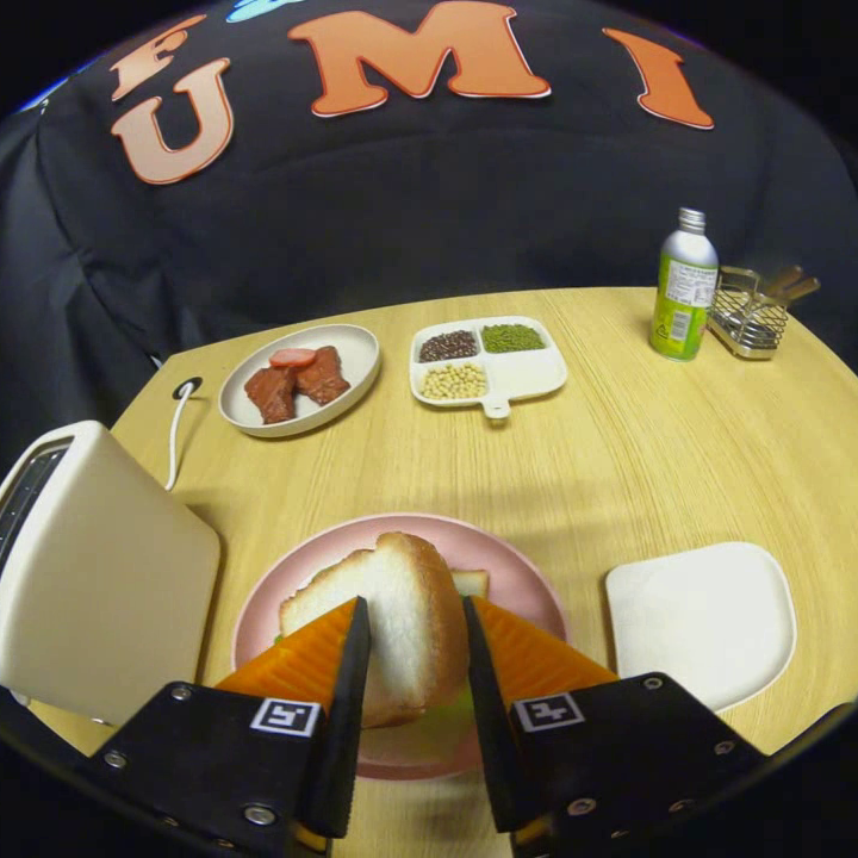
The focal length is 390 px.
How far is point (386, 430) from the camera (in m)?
0.37
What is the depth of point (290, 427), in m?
0.37
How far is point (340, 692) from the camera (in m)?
0.08
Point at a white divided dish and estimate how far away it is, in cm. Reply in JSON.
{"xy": [526, 373], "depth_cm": 37.9}
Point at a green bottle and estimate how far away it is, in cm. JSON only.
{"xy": [690, 257], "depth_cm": 27.1}
